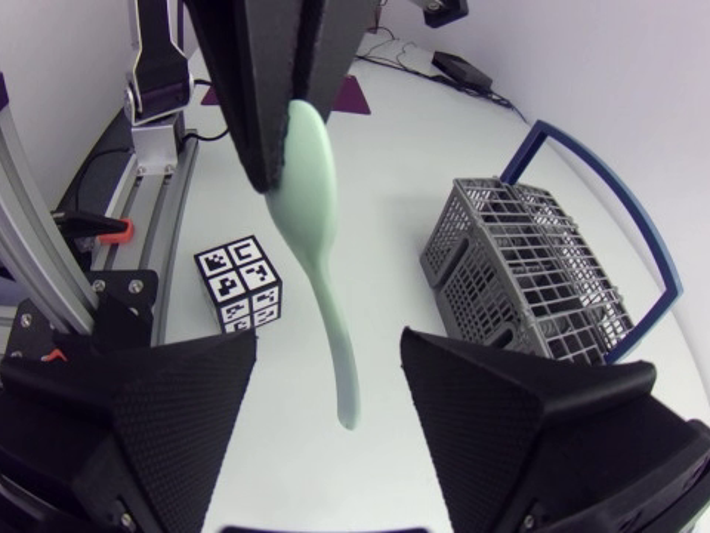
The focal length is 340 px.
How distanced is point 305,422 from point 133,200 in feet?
1.001

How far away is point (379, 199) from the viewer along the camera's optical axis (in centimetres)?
46.5

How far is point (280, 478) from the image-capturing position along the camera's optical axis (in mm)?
224

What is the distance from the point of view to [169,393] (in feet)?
0.197

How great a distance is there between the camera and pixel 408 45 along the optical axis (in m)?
1.239

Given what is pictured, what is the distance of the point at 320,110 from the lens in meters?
0.069

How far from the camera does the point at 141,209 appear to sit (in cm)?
31.4

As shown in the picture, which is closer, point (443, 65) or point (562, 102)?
point (562, 102)

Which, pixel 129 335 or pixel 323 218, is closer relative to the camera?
pixel 323 218

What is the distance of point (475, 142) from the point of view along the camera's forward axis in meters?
0.668

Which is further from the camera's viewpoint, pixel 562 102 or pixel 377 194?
pixel 562 102

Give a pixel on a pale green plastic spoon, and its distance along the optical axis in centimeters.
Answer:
(315,208), 7.0 centimeters

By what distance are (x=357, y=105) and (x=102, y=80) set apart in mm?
2041

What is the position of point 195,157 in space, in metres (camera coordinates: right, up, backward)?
(-0.238, 0.162, -0.446)

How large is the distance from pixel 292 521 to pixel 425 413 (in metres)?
0.200

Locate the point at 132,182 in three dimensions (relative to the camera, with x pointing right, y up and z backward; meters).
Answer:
(-0.271, 0.100, -0.337)

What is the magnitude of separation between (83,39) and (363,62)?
1.732m

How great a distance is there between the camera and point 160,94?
0.315m
